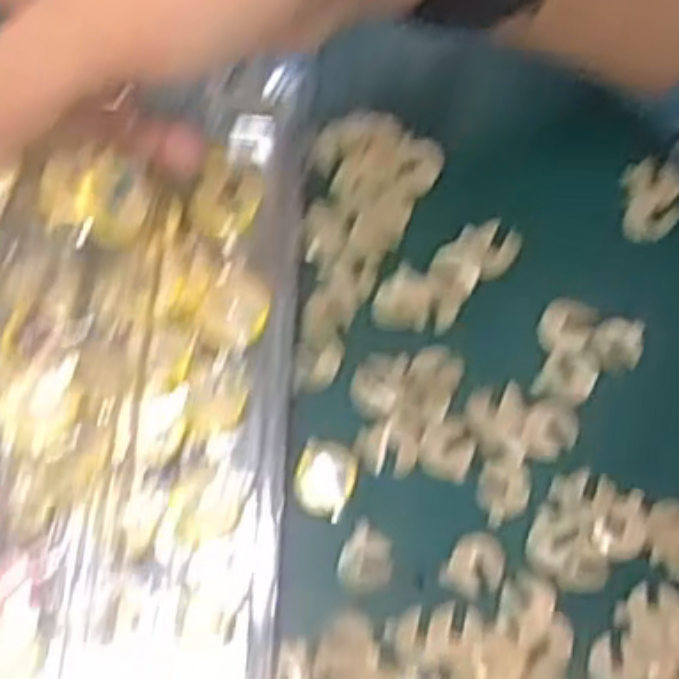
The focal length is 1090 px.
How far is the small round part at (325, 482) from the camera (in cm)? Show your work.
Edges: (330, 441), (330, 523)
Real size ≈ 2.7 cm
Size in pixels = 523 − 441 = 82 px
Distance from the camera = focal length × real size ÷ size in pixels = 1090 × 2.7 ÷ 82 = 35.9 cm
